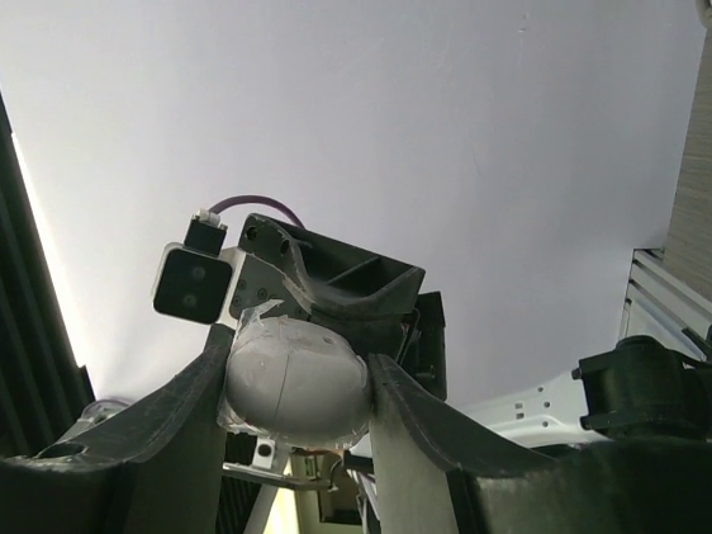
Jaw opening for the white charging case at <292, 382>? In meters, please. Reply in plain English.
The width across the white charging case at <292, 382> works out to 0.039 meters.
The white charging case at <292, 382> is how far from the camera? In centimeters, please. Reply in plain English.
The distance from the camera to the white charging case at <292, 382> is 12.6 centimeters.
